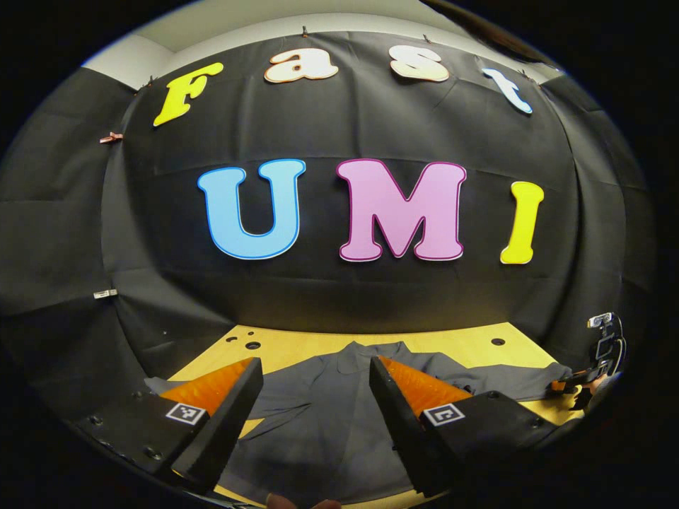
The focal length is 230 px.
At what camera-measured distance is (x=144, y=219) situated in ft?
1.968

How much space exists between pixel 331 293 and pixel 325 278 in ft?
0.185

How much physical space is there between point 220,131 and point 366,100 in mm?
451

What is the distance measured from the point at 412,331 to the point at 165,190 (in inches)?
40.00

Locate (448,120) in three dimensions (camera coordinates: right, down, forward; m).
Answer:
(0.332, -0.445, 0.500)

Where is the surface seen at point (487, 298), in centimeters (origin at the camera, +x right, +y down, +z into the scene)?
(52.0, 16.8, 65.4)

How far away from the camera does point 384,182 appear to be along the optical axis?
1.840ft

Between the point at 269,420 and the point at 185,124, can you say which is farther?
the point at 185,124

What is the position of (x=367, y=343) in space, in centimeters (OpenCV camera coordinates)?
(9.6, 32.5, 68.0)

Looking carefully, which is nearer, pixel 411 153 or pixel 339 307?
pixel 411 153

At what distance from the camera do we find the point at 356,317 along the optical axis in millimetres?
708

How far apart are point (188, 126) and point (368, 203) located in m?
0.669

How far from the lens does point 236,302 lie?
2.341 ft

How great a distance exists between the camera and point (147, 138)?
0.515 metres

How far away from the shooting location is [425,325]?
0.699 metres

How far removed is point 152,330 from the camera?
0.596 metres

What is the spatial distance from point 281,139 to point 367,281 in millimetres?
526

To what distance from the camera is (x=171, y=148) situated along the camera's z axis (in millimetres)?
533

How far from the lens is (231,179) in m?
0.570

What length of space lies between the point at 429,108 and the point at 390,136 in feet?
0.588

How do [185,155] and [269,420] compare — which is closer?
[269,420]
